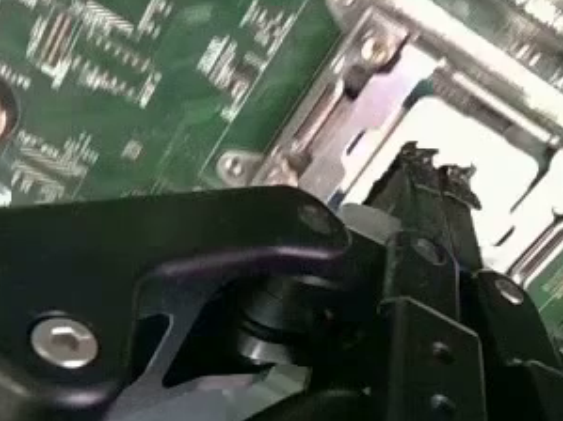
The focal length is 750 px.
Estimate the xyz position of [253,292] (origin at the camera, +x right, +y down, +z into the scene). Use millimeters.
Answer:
(-4, 12, 106)

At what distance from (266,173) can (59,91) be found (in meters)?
0.058

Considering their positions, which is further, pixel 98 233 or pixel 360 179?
pixel 360 179

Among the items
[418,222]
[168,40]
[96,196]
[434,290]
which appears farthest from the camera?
[96,196]

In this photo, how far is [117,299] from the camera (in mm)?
80

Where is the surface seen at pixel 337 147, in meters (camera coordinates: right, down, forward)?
(0.015, -0.016, 0.194)

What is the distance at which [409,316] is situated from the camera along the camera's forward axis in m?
0.094

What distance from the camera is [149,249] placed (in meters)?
0.090

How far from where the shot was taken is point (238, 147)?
0.674 feet

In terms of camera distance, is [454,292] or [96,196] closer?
[454,292]

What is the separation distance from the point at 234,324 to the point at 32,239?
34mm

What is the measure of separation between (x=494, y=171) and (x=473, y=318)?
8.5 cm

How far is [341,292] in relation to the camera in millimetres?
109

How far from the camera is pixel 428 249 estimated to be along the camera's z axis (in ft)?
0.407

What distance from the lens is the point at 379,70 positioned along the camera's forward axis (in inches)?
7.26

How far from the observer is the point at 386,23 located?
179mm
